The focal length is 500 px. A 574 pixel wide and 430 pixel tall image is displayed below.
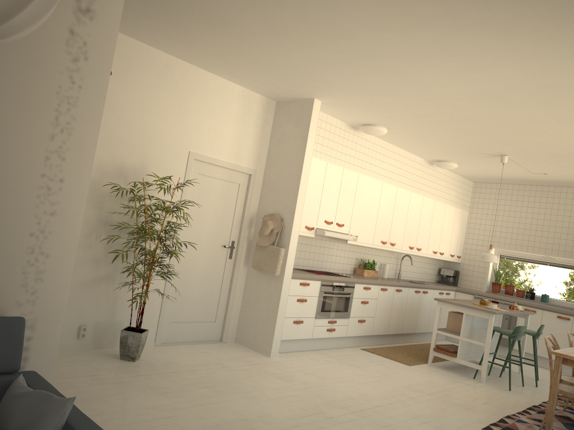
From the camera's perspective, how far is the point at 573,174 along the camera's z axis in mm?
7203

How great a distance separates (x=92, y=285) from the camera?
4537 millimetres

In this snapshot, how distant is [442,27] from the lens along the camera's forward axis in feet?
11.0

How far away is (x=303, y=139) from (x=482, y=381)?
11.6 ft

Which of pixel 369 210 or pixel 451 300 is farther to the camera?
pixel 369 210

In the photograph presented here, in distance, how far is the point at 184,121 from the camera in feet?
16.7

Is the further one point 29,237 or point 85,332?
point 85,332

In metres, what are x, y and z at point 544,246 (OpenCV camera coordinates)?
(4.30, 0.59, 8.29)

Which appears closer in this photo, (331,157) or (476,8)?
(476,8)

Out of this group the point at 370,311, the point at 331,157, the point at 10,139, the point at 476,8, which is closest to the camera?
the point at 10,139

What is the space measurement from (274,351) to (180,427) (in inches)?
90.3

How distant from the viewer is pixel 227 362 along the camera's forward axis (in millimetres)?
4931

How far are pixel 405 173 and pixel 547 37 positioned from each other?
4386mm

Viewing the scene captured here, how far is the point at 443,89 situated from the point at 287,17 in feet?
5.72

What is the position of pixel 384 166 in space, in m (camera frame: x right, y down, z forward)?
(1.41, -0.65, 7.15)

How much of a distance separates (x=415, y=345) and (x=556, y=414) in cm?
265

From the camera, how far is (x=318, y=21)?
11.7ft

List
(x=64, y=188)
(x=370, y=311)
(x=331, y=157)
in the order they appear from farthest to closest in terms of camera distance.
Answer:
(x=370, y=311) > (x=331, y=157) > (x=64, y=188)

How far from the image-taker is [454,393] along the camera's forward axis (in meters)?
5.21

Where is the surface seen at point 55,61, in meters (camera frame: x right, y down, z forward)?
(-1.15, -0.75, 2.48)

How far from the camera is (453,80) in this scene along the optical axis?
4.28 meters

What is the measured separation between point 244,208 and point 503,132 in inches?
121

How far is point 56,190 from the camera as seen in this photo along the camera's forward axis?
2.54 metres
